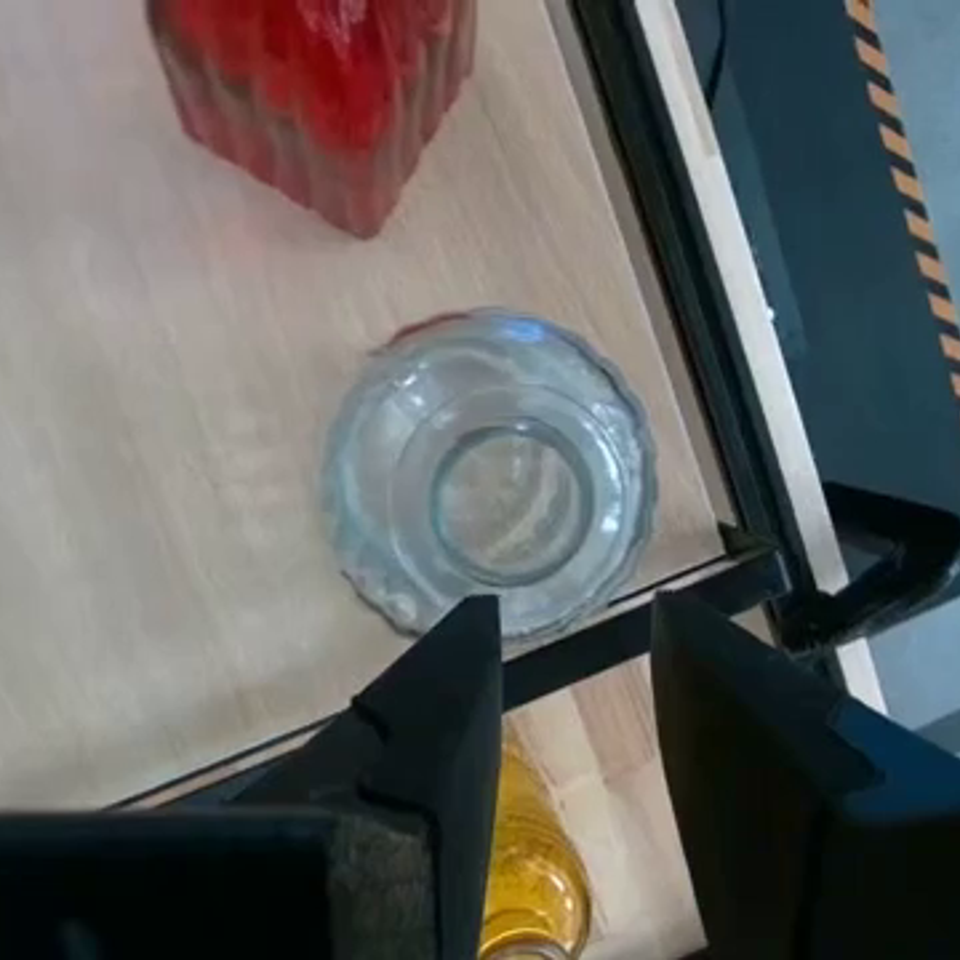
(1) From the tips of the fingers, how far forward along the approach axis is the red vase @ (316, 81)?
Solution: 5.7 centimeters.
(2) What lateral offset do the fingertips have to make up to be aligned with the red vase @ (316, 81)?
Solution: Left by 4.0 centimeters.
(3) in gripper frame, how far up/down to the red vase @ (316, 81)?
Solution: Up by 6.8 centimeters.
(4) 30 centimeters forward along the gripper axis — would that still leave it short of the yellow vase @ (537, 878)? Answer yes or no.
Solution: No.
